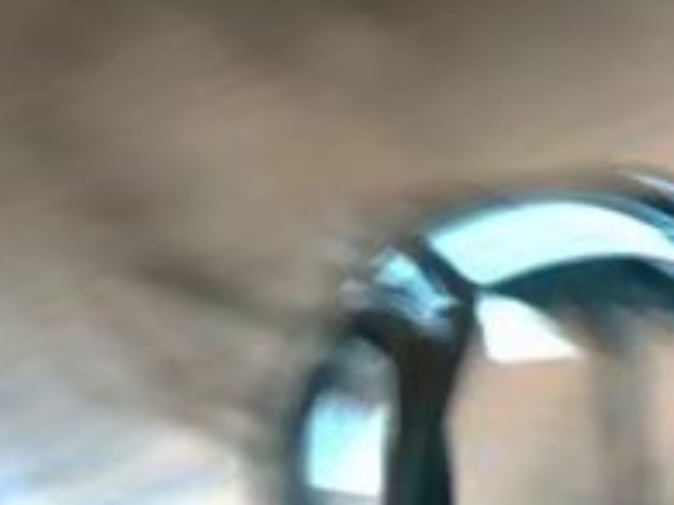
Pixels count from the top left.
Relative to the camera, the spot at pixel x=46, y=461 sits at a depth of 211 mm.
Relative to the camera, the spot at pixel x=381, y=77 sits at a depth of 242 mm.
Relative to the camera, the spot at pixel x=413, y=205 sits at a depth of 245 mm.
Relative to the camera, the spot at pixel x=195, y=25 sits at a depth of 223 mm.
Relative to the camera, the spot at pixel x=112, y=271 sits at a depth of 217 mm.
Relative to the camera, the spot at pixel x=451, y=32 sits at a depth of 249 mm.
